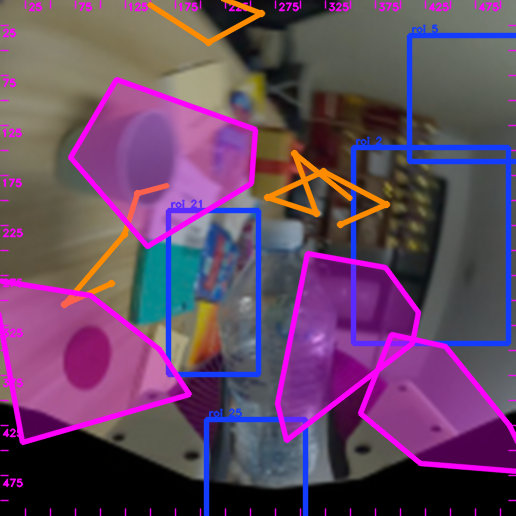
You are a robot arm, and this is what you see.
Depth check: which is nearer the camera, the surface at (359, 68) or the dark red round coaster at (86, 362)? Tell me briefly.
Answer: The dark red round coaster at (86, 362).
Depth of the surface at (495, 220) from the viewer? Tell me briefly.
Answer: Its depth is about 2.09 m.
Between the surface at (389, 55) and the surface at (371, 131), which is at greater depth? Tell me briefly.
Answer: The surface at (371, 131) is the farther one.
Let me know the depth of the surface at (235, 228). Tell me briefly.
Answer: That's 0.71 m.
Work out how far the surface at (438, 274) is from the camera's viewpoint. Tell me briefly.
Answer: Maybe 3.14 m.
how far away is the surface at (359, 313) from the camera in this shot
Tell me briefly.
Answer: It's 3.59 m away.
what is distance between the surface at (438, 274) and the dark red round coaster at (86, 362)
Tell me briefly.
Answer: That's roughly 4.00 m.
